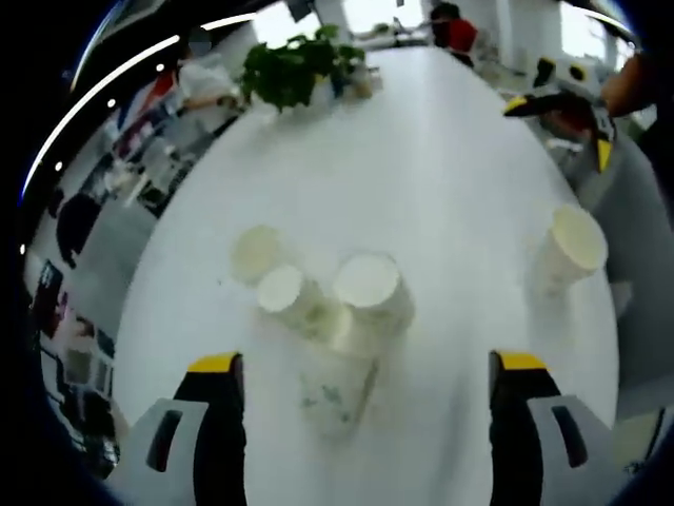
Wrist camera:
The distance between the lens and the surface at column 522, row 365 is 79 mm.
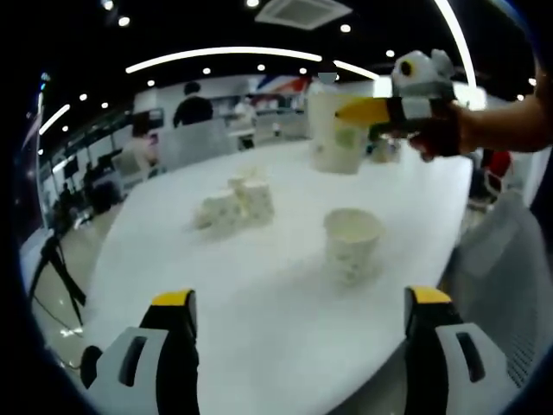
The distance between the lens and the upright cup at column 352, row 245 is 182 mm.
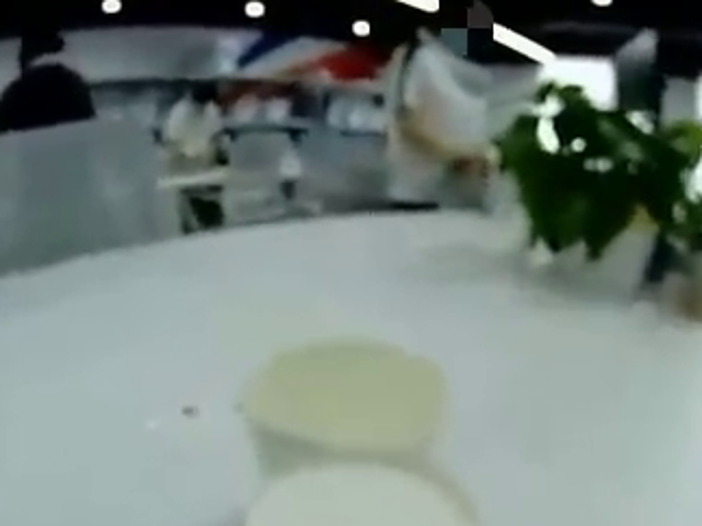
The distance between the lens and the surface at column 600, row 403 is 303 mm.
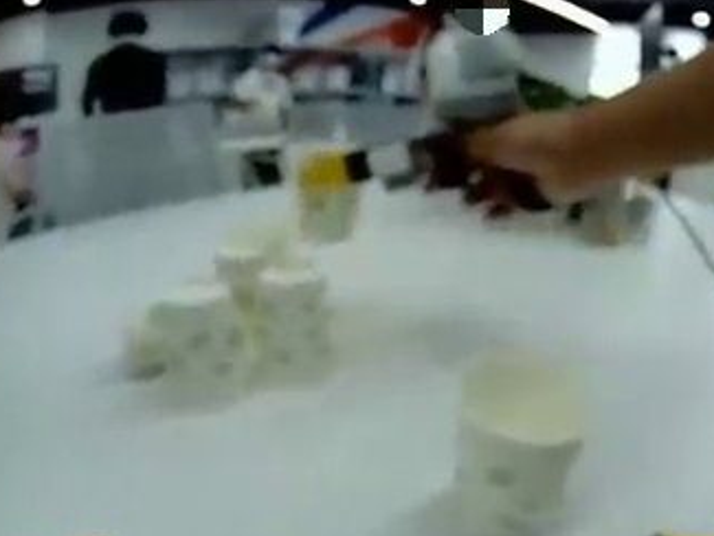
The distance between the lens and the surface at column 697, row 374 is 358 mm.
